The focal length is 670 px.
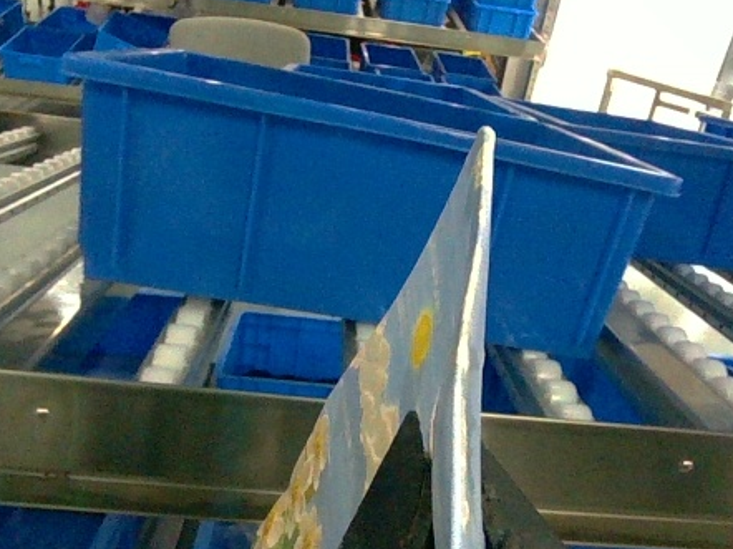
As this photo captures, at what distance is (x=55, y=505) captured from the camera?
43.3 cm

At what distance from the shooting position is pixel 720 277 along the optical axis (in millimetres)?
969

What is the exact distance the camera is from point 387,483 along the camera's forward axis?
7.9 cm

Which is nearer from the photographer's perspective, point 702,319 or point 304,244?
point 304,244

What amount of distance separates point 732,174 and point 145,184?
0.722 meters

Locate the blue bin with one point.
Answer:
(334, 214)

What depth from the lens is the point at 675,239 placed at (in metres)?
0.875

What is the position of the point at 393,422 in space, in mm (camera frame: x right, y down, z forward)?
(5, 28, 126)

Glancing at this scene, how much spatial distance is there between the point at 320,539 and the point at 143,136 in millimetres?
416

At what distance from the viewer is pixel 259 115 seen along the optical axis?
1.626 feet

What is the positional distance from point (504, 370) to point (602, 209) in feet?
0.550

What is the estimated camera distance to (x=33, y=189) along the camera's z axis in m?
0.942

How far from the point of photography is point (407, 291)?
137 millimetres

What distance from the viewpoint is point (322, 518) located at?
0.158 meters

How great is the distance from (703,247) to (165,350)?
0.718 meters

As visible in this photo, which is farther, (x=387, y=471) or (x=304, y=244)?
(x=304, y=244)

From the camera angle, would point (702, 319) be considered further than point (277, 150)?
Yes

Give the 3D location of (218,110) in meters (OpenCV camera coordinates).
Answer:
(-0.110, -0.122, 0.494)
